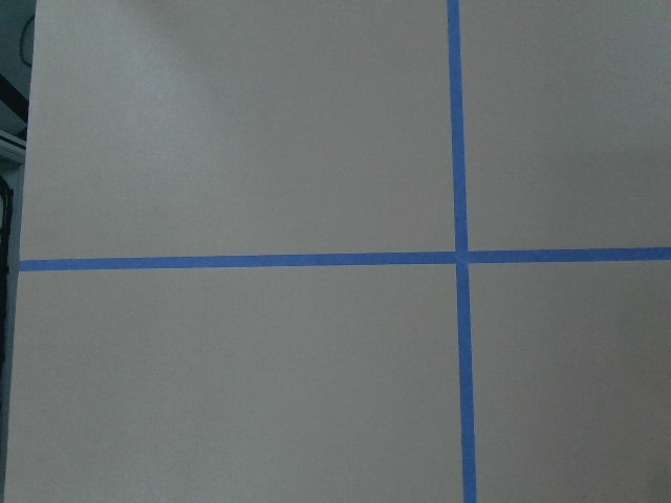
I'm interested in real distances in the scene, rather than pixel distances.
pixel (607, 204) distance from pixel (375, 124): 0.200 meters.
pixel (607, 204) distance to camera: 0.390 meters.
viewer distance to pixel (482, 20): 0.421 meters.
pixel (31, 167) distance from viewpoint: 0.461 meters.
